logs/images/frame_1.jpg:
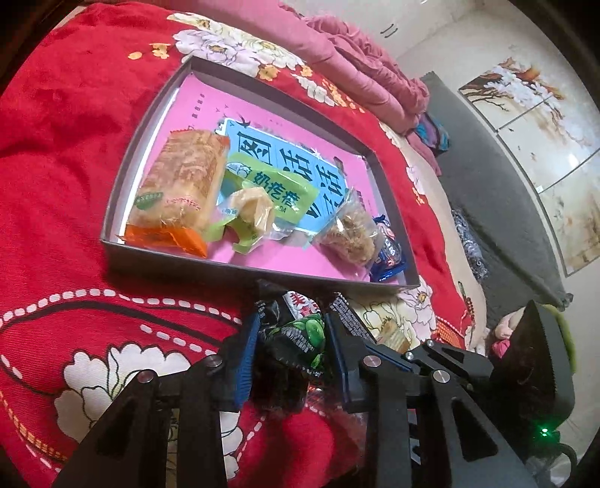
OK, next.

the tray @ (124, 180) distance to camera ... 95 millimetres
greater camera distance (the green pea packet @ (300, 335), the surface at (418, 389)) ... the green pea packet @ (300, 335)
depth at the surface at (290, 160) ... 225 millimetres
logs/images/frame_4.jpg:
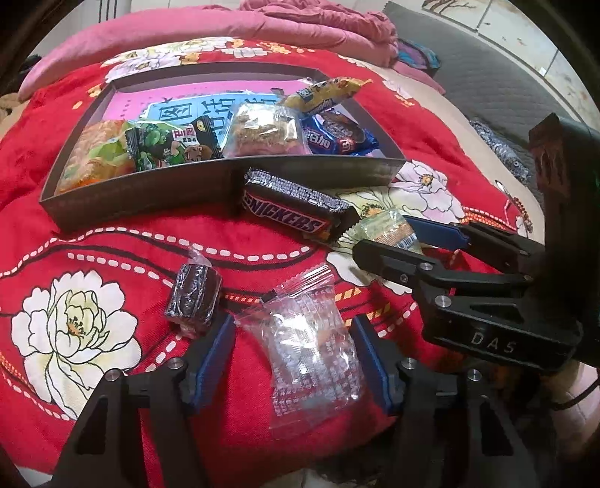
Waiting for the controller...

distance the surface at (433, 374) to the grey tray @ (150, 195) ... 173 millimetres
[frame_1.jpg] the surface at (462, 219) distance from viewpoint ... 1061 millimetres
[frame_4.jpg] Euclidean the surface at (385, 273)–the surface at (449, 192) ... 179 millimetres
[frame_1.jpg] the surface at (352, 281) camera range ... 168 millimetres
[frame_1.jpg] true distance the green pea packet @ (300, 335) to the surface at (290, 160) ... 182 millimetres
